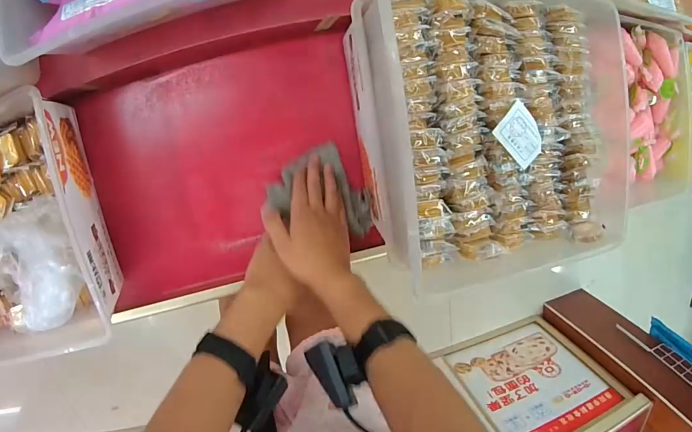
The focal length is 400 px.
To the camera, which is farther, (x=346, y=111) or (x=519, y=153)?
(x=346, y=111)

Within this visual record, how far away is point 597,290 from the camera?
1533 mm

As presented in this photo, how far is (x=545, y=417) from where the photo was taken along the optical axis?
1.038m

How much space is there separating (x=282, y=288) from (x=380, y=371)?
0.137m

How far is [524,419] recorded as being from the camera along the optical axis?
1.046m

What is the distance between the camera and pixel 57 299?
1.143 feet

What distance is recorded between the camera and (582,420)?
965mm

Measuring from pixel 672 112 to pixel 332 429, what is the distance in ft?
2.362

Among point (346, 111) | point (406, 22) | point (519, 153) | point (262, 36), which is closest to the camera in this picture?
point (406, 22)

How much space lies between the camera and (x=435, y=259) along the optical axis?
396 millimetres

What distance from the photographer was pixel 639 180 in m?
0.538

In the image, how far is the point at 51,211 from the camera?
1.177 ft

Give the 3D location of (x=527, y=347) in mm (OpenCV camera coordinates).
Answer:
(706, 486, 1375)

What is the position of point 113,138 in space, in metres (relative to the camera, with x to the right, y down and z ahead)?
(-0.302, -0.109, 0.457)

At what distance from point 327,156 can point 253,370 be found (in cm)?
28.6

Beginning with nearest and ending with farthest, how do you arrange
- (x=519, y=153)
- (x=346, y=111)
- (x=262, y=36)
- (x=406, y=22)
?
(x=406, y=22) < (x=519, y=153) < (x=262, y=36) < (x=346, y=111)

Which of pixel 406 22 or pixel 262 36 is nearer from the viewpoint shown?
pixel 406 22

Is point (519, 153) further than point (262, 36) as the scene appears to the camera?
No

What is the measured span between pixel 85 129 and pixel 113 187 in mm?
95

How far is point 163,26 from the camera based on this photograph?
35.5 centimetres

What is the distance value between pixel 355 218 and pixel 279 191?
4.10 inches

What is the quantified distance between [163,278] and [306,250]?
0.219 m

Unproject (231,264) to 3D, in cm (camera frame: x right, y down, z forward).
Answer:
(-15.3, 6.4, 52.2)
